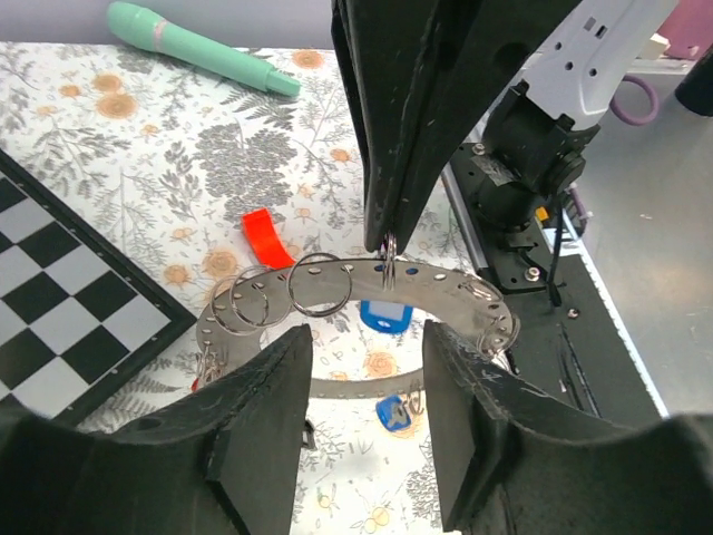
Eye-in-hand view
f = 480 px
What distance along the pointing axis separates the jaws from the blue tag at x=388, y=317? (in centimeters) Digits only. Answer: 2.9
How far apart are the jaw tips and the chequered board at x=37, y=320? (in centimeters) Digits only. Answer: 32.8
